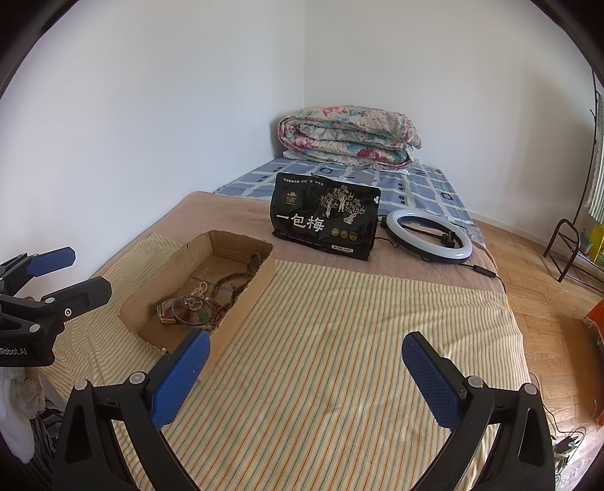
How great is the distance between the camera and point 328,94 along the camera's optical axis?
4.242 feet

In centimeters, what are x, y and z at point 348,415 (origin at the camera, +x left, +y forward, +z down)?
(-5.5, 23.8, 18.8)

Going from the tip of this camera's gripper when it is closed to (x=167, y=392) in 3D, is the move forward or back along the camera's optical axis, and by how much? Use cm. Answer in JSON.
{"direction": "back", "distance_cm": 7.0}

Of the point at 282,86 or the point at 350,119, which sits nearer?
the point at 350,119

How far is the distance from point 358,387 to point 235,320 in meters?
0.194

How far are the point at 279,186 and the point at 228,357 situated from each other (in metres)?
0.368

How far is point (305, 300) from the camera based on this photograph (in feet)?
1.278

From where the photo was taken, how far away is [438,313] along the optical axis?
355 mm

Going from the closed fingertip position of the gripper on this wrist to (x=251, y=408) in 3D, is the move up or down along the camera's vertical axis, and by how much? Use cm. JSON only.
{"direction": "down", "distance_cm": 14.5}

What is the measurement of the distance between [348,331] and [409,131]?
102.3 centimetres

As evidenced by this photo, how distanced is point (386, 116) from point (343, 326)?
1036 mm

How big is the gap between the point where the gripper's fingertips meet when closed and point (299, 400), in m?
0.186

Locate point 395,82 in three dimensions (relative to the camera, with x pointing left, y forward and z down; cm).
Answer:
(-60.0, 110.5, -118.3)

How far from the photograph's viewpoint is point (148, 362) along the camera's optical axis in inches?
10.88

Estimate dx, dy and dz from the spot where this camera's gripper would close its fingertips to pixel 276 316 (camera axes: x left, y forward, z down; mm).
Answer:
(45, 230, 49)

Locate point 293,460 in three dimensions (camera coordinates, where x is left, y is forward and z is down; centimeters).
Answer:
(1.2, 19.2, 22.4)

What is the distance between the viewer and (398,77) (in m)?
1.074

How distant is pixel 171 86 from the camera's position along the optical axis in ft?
1.543

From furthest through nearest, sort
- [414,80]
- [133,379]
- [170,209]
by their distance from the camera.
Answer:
[414,80] > [170,209] > [133,379]

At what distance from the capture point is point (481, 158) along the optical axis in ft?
3.800

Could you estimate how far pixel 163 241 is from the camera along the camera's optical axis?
0.518 metres

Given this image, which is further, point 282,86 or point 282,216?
point 282,86

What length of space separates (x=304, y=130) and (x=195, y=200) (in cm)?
70.9

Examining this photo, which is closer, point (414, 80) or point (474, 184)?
point (414, 80)

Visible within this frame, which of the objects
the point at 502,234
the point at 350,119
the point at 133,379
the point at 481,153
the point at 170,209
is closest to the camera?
the point at 133,379

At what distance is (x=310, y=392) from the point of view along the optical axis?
0.264m

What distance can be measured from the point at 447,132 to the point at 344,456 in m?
1.740
